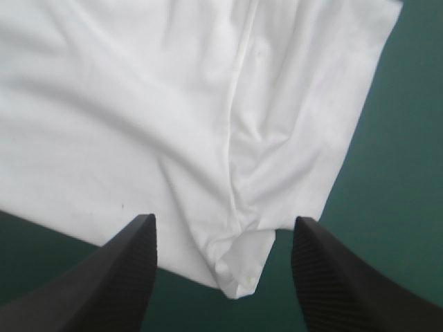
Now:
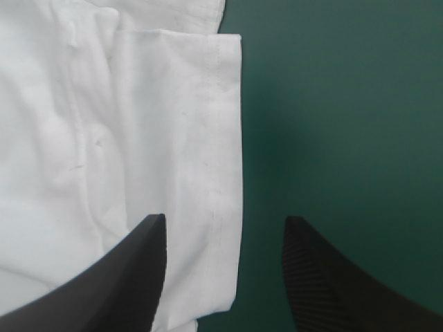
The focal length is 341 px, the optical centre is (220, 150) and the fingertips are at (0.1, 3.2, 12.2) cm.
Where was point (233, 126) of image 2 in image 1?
[365, 79]
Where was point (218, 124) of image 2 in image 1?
[354, 73]
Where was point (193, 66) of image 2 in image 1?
[357, 15]
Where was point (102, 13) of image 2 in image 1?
out of view
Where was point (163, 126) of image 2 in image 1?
[311, 60]
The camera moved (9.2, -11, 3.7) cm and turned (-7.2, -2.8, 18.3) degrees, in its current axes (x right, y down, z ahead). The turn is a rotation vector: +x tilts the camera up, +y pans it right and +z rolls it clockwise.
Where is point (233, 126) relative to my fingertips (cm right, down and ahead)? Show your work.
Match in image 1: (365, 79)
Lens distortion: small
With the camera's turn undone = (365, 79) rotated by (7.2, 2.8, -18.3) degrees = (353, -17)
Parallax in y = -17 - 126 = -143 px
Pixels from centre = -17 - 150 = -167 px
Depth = (focal length · move down - pixels from centre · move ahead) / parallax = (341 · (-11) - (-167) · 3.7) / (-143) = (-3751 - (-617.9)) / (-143) = -3133.1 / (-143) = 21.9 cm
Right of the camera = (x - centre x) · depth / focal length = (233 - 220) · 21.9 / 341 = 0.8 cm
Down from the camera = (y - centre y) · depth / focal length = (126 - 150) · 21.9 / 341 = -1.5 cm
From the fingertips = (right, down, depth) - fingertips = (0.8, -1.5, 21.9) - (0.1, 3.2, 12.2) = (0.7, -4.7, 9.7) cm
Is that point where the fingertips would close? no
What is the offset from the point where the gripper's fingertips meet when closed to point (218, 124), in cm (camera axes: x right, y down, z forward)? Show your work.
Match in image 1: (354, 73)
Lens distortion: small
With the camera's turn undone = (354, 73) rotated by (7.2, 2.8, -18.3) degrees = (340, -19)
Parallax in y = -19 - 124 = -143 px
Pixels from centre = -19 - 150 = -169 px
Depth = (focal length · move down - pixels from centre · move ahead) / parallax = (341 · (-11) - (-169) · 3.7) / (-143) = (-3751 - (-625.3)) / (-143) = -3125.7 / (-143) = 21.9 cm
Right of the camera = (x - centre x) · depth / focal length = (218 - 220) · 21.9 / 341 = -0.1 cm
Down from the camera = (y - centre y) · depth / focal length = (124 - 150) · 21.9 / 341 = -1.7 cm
From the fingertips = (right, down, depth) - fingertips = (-0.1, -1.7, 21.9) - (0.1, 3.2, 12.2) = (-0.2, -4.9, 9.7) cm
Is that point where the fingertips would close? no
